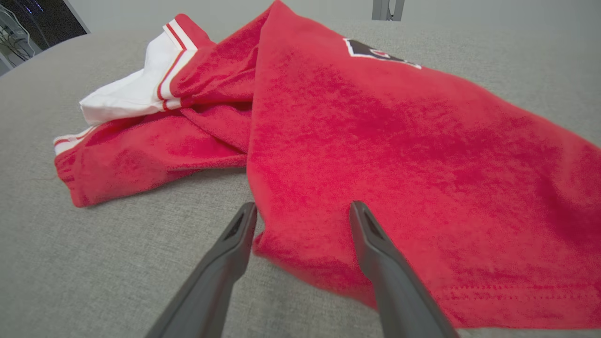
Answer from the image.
**Question:** the depth at the jersey at (375, 141)?
a. 20.5cm
b. 11.8cm
**Answer:** b. 11.8cm

**Question:** Is the camera closer to the surface at (492, 185) than to the surface at (139, 271)?
a. Yes
b. No
**Answer:** a. Yes

**Question:** Estimate the real-world distance between the surface at (139, 271) and the jersey at (375, 141).
a. 30.2cm
b. 14.7cm
**Answer:** b. 14.7cm

**Question:** The surface at (263, 159) is how far from the camera?
a. 12.5cm
b. 3.7cm
c. 6.8cm
d. 23.0cm
**Answer:** a. 12.5cm

